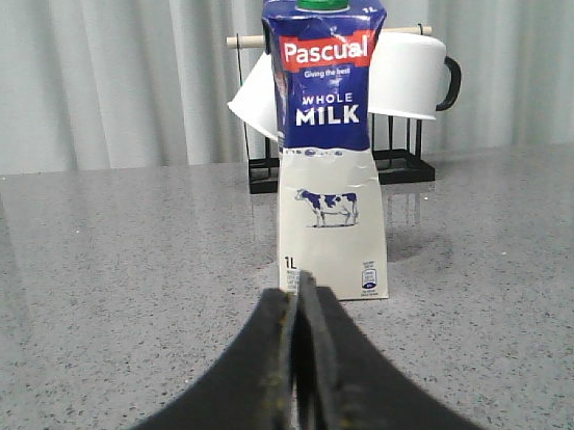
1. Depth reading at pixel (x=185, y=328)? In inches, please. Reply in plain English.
Maybe 12.9 inches.
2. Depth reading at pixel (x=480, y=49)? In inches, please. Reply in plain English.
Maybe 29.4 inches.
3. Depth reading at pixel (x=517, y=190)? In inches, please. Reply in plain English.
Maybe 22.1 inches.
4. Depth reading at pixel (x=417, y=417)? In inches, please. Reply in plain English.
Maybe 2.4 inches.
